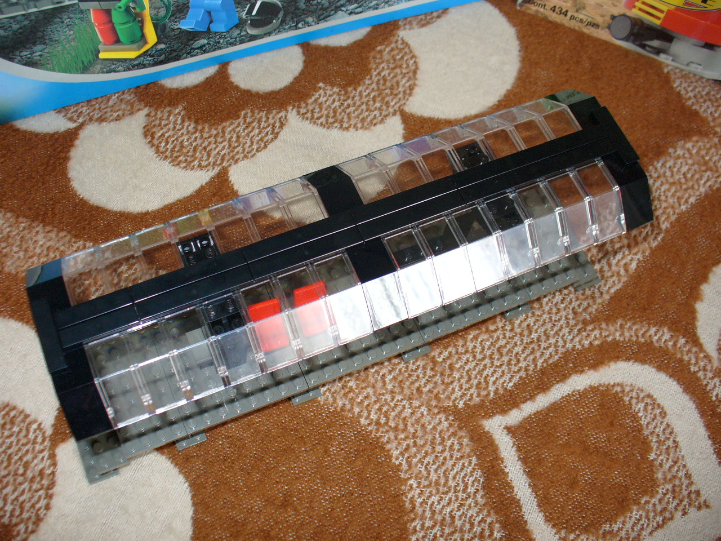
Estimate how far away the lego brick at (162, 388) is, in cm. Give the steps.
Opposite edges: (149, 361), (166, 409)
Actual size ~ 2.0 cm
Apparent size = sqrt((166 - 149)**2 + (409 - 361)**2) = 51 px
Focal length ~ 770 px
Distance from the camera = focal length * actual size / apparent size = 770 * 2.0 / 51 = 30.2 cm
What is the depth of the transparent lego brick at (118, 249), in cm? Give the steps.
Opposite edges: (102, 253), (131, 243)
Actual size ~ 1.3 cm
Apparent size = sqrt((131 - 102)**2 + (253 - 243)**2) = 31 px
Distance from the camera = focal length * actual size / apparent size = 770 * 1.3 / 31 = 32.3 cm
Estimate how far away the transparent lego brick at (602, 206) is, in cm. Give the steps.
Opposite edges: (592, 163), (614, 236)
Actual size ~ 3.4 cm
Apparent size = sqrt((614 - 592)**2 + (236 - 163)**2) = 76 px
Distance from the camera = focal length * actual size / apparent size = 770 * 3.4 / 76 = 34.4 cm
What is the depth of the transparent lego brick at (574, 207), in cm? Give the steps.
Opposite edges: (562, 174), (584, 247)
Actual size ~ 3.4 cm
Apparent size = sqrt((584 - 562)**2 + (247 - 174)**2) = 76 px
Distance from the camera = focal length * actual size / apparent size = 770 * 3.4 / 76 = 34.4 cm
